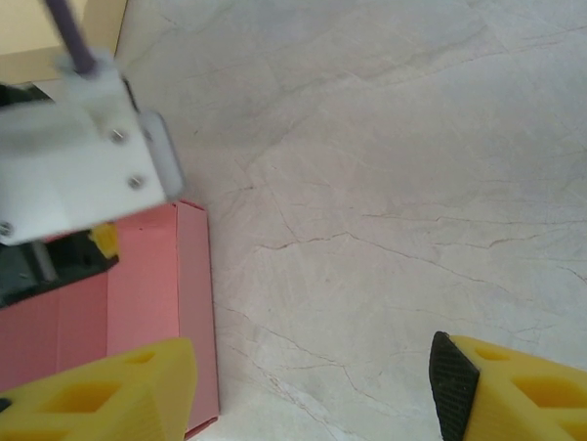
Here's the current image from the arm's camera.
If the camera swivels sideways, in which direction, right or left, does the tan box located at (31, 44) get centred before it is lost? -> left
Between the tan box located at (31, 44) and the image centre, which has the smaller pixel x-coordinate, the object or the centre? -> the object
